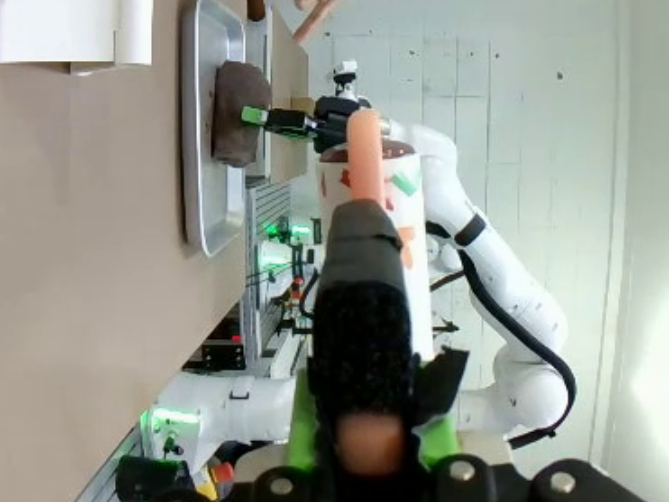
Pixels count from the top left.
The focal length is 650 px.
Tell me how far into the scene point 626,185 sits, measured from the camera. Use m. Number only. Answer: 3.83
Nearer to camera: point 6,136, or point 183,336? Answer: point 6,136
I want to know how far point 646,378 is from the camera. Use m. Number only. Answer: 3.45
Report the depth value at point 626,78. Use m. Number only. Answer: 3.77
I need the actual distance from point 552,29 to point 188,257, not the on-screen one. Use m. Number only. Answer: 3.65
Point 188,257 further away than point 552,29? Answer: nope
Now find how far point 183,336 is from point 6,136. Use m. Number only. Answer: 0.48
